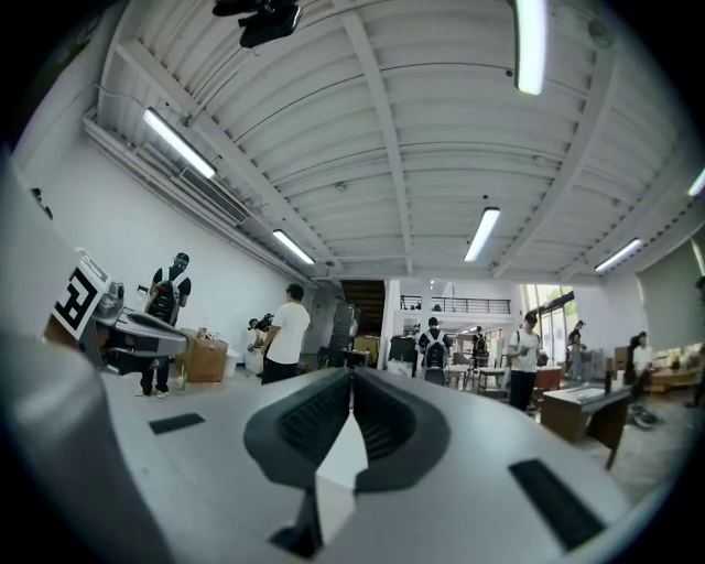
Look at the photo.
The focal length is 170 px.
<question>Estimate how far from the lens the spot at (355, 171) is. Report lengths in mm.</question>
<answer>1595 mm.</answer>
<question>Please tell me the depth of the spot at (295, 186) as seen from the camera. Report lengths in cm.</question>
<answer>About 189.1 cm from the camera.</answer>
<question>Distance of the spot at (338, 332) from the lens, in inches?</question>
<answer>It's about 154.1 in away.</answer>
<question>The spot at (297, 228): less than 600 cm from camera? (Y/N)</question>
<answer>Y</answer>
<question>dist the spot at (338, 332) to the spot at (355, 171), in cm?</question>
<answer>Roughly 333.9 cm in a straight line.</answer>
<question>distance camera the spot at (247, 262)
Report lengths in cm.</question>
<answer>Approximately 321.5 cm.</answer>
